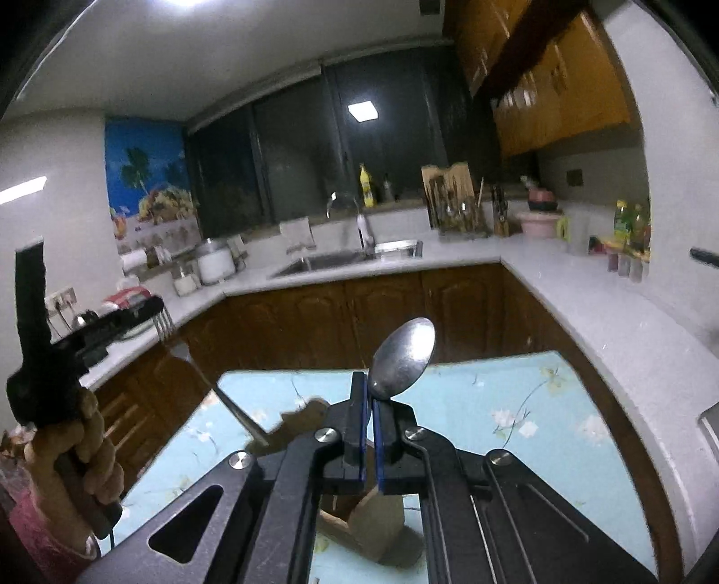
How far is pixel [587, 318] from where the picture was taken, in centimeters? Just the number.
46.4

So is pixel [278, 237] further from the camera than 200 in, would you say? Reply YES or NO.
NO

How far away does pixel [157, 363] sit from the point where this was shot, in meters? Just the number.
0.946

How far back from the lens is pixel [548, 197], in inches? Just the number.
45.9

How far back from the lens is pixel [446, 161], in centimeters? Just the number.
154.5

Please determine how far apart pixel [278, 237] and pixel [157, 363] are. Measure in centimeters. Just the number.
119.5

